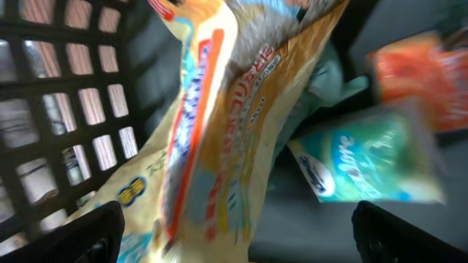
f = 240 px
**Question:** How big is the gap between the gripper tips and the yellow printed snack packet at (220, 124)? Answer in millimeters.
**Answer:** Looks like 38 mm.

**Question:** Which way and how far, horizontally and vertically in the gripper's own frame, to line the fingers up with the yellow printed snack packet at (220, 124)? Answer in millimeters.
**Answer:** Shift 5 mm left and 37 mm up.

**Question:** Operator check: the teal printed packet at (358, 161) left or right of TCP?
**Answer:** Easy: right.

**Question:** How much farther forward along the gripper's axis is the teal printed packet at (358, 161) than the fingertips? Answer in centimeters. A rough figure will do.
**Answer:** About 4 cm along the axis.

